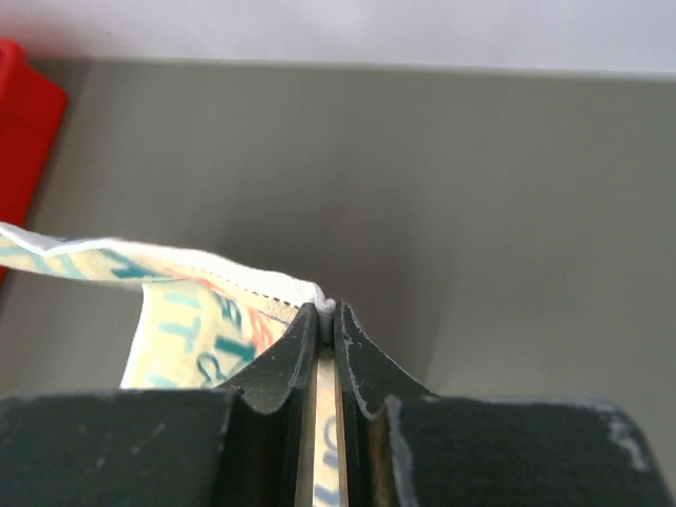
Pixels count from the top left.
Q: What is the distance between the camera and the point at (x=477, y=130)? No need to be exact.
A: around 0.33 m
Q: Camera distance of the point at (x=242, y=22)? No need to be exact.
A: around 0.36 m
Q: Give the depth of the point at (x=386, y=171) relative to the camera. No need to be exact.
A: around 0.35 m
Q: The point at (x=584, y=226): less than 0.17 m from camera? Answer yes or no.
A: no
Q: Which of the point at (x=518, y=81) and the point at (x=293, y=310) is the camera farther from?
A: the point at (x=518, y=81)
